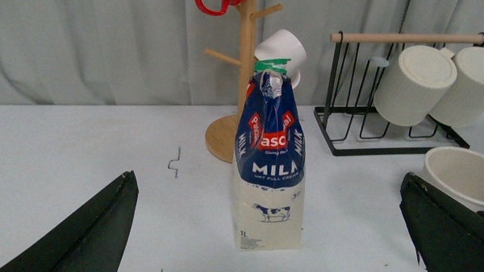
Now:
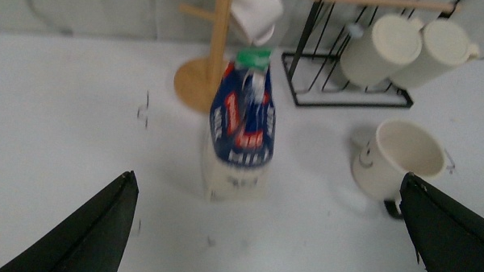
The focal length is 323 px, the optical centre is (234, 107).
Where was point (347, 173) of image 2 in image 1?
[402, 219]
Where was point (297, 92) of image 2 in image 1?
[333, 141]
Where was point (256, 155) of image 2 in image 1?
[282, 167]
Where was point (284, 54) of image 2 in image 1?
[316, 109]
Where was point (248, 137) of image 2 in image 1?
[268, 138]
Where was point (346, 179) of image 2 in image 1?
[402, 226]
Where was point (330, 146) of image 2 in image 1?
[377, 192]
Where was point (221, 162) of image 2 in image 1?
[246, 181]
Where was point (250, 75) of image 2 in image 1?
[266, 73]
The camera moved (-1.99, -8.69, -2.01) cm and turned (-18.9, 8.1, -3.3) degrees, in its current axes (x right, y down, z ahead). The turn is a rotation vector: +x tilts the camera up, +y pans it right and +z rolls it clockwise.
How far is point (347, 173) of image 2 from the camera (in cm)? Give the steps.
Match in image 1: (402, 219)
Lens distortion: small
With the camera's turn undone = (402, 219) rotated by (18.9, -8.1, 3.3) degrees = (337, 112)
Disparity in y = 112 - 173 = -61 px
Pixels from centre = 112 - 107 = 5 px
Depth = (focal length * move down - pixels from centre * move ahead) / disparity = (323 * (-8.69) - 5 * (-2.01)) / (-61) = (-2806.87 - (-10.05)) / (-61) = -2796.82 / (-61) = 45.8 cm
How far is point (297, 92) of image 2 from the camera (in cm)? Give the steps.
Match in image 1: (333, 141)
Lens distortion: small
With the camera's turn undone = (333, 141) rotated by (18.9, -8.1, 3.3) degrees = (287, 38)
Disparity in y = 38 - 92 = -54 px
Pixels from centre = 38 - 107 = -69 px
Depth = (focal length * move down - pixels from centre * move ahead) / disparity = (323 * (-8.69) - (-69) * (-2.01)) / (-54) = (-2806.87 - 138.69) / (-54) = -2945.56 / (-54) = 54.5 cm
